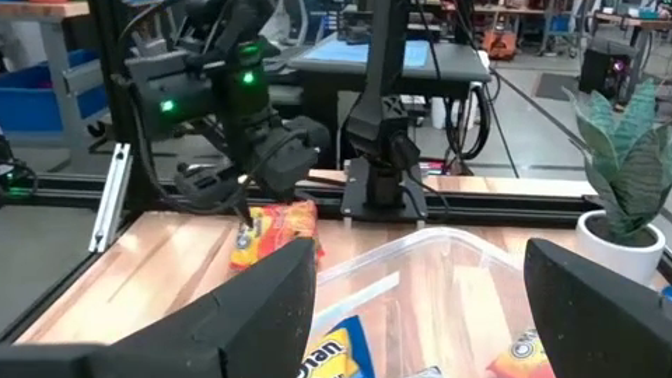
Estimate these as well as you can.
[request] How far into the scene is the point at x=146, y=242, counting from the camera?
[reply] 653 mm.
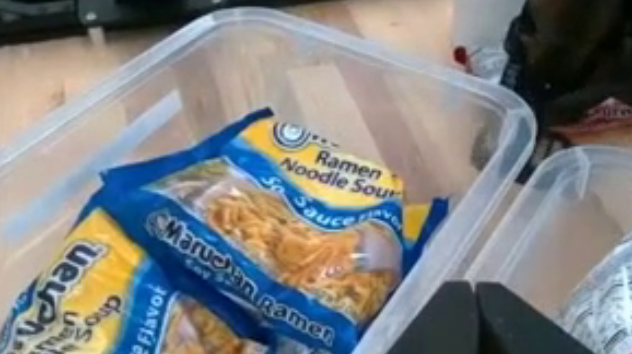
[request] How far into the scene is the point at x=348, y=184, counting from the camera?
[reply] 353 mm.
